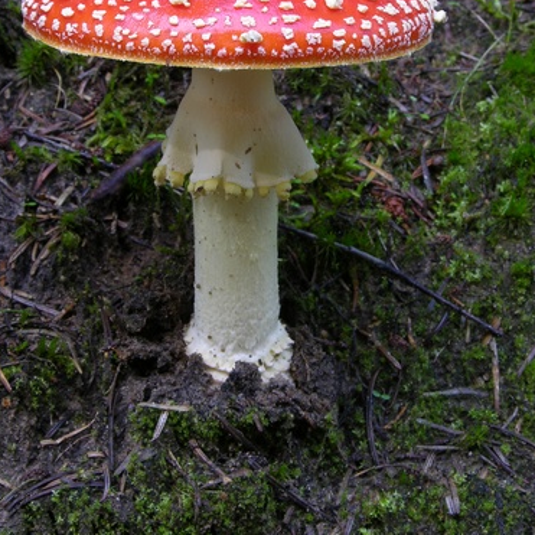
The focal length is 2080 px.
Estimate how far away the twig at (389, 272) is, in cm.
76.8
